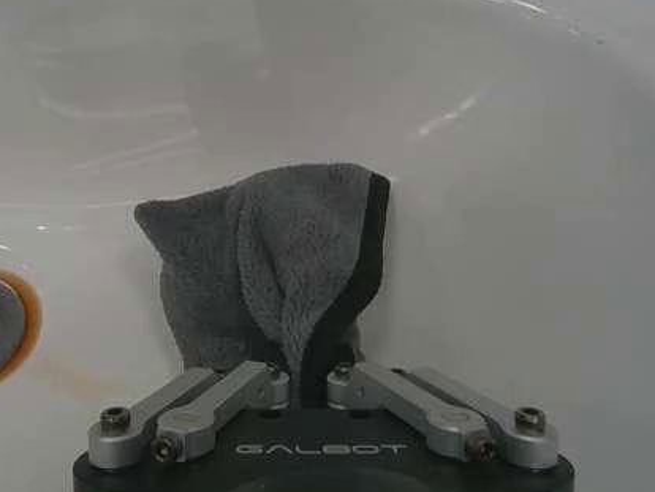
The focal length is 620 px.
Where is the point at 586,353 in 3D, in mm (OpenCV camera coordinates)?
(76, 32, 192)

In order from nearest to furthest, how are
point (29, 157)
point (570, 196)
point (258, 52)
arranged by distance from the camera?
point (570, 196)
point (258, 52)
point (29, 157)

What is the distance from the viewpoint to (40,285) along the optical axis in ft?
0.886

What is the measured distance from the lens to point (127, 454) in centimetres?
11.5

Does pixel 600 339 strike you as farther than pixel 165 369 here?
No

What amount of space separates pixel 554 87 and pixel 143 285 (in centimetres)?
18.4

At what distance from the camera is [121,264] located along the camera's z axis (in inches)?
10.69

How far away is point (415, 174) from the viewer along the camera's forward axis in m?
0.242

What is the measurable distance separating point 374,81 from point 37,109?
14.4cm

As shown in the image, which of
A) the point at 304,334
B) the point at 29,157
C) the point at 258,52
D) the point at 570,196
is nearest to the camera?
the point at 304,334

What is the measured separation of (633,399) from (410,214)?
0.328ft

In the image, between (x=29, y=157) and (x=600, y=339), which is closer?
(x=600, y=339)

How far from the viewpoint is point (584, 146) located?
0.212m

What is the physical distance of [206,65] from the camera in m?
0.241

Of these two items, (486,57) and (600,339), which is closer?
(600,339)

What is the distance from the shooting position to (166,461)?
0.116 metres

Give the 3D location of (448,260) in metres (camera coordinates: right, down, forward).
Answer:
(0.045, 0.005, 0.236)

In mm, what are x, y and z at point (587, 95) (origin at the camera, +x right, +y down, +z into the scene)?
(88, -52, 214)

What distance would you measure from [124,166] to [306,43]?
99mm

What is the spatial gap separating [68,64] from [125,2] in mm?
37

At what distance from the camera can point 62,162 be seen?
0.878ft

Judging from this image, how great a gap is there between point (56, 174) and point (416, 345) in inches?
6.93

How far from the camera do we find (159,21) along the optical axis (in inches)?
9.08
